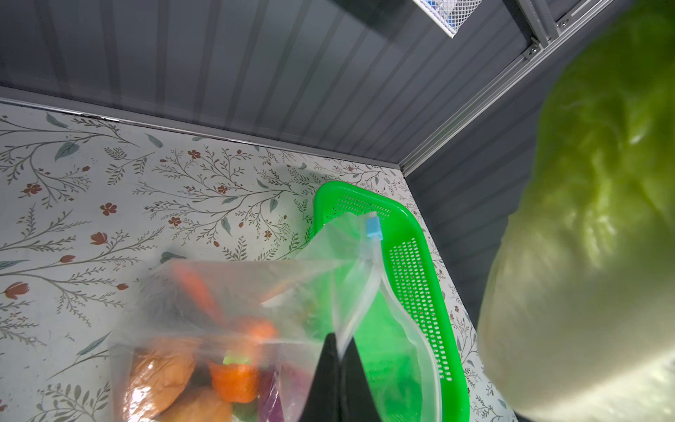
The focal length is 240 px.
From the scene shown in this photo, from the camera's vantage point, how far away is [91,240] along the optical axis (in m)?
0.289

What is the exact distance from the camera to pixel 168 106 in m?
0.423

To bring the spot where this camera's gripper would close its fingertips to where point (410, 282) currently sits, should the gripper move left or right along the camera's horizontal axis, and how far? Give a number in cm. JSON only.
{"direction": "right", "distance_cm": 15.5}

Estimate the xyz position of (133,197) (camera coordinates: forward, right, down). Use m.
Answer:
(0.333, -0.288, -0.018)

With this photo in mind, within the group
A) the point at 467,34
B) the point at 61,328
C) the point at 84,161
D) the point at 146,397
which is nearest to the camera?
the point at 146,397

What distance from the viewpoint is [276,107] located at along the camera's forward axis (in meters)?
0.494

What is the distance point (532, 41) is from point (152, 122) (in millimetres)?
803

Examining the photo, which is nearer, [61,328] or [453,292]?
[61,328]

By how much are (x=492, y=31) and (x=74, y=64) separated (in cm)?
72.3

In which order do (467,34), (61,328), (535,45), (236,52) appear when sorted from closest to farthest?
(61,328) → (236,52) → (467,34) → (535,45)

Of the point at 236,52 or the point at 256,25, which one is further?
the point at 236,52

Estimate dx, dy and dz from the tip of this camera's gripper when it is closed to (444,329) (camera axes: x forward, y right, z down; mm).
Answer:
(327, 191, 146)

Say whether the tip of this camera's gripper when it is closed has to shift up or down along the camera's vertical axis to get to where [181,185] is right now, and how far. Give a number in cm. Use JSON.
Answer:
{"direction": "up", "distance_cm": 9.0}

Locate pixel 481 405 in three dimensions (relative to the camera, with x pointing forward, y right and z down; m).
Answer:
(0.509, 0.310, 0.391)

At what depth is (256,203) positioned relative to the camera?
0.438 meters

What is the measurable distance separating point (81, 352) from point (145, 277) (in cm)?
8.3

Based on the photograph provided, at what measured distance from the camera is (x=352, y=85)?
0.502m

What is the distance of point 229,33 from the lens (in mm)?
355

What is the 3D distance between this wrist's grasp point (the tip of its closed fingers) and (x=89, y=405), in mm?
307

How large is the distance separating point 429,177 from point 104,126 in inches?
30.84

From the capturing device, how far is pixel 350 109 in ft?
1.840

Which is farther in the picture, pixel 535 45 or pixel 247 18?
pixel 535 45

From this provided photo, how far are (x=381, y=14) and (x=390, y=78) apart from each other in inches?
5.09

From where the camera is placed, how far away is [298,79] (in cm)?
45.4

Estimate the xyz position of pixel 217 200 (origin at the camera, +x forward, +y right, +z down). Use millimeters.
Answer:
(399, -203, -16)

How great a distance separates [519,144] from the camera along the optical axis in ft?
1.946

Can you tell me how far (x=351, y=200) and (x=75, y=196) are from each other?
1.312 feet
